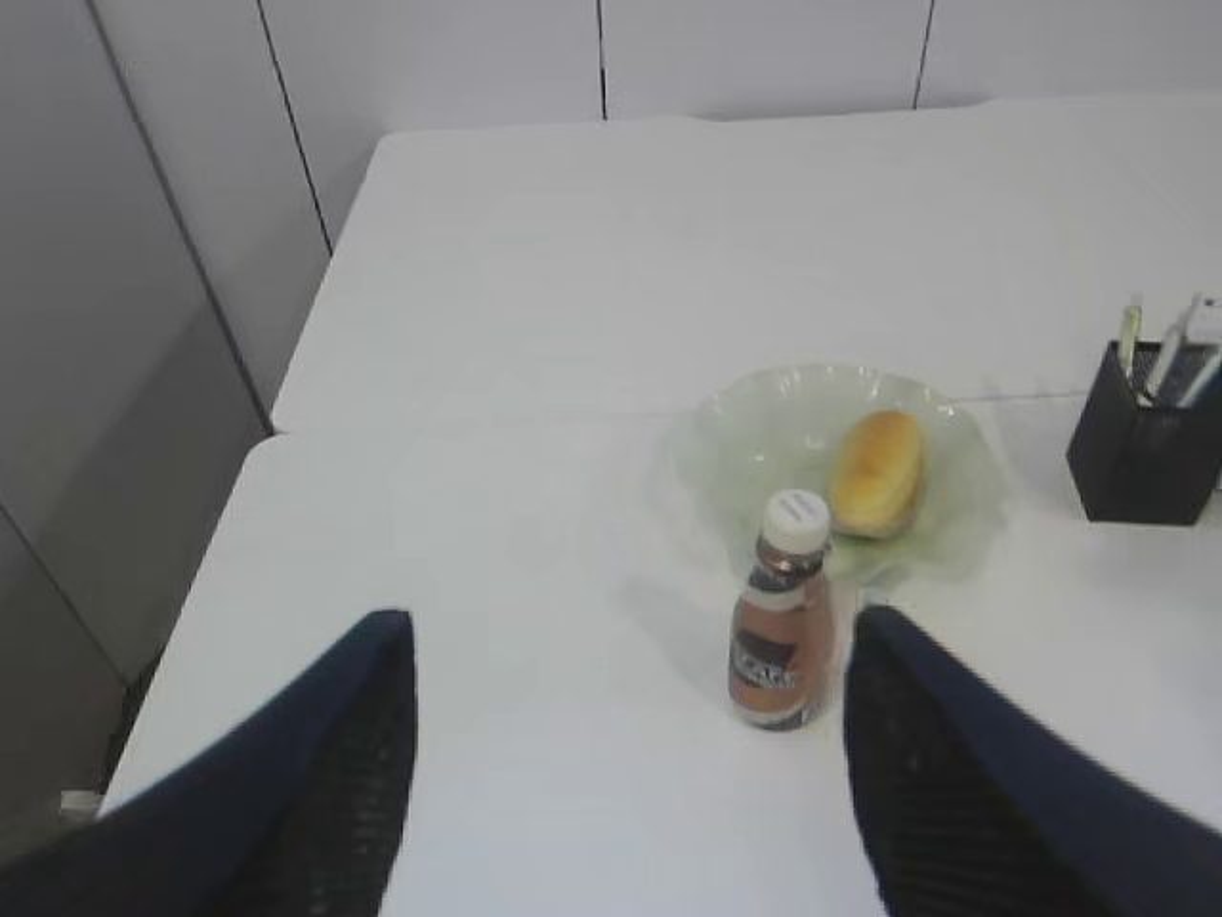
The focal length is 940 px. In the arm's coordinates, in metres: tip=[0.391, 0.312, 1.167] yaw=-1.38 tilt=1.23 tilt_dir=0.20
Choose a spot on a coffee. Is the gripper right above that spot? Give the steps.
Coffee: pixel (783, 616)
Where the gripper would land: below the picture
Offset right in the picture ≈ 0.084 m
Offset up in the picture ≈ 0.239 m
Picture right, in the arm's axes = (cos(yaw), sin(yaw)) = (cos(-1.38), sin(-1.38)) = (0.190, -0.982)
Picture up, in the arm's axes = (-sin(yaw), cos(yaw)) = (0.982, 0.190)
Move = offset right * picture right + offset up * picture up = 0.084 * (0.190, -0.982) + 0.239 * (0.982, 0.190) = (0.251, -0.037) m
Goal = tip + move = (0.391, 0.312) + (0.251, -0.037) = (0.642, 0.275) m
Length of the move = sqrt(0.251^2 + (-0.037)^2) = 0.254 m
Lined up (within 0.02 m)? 0.254 >= 0.02, so no
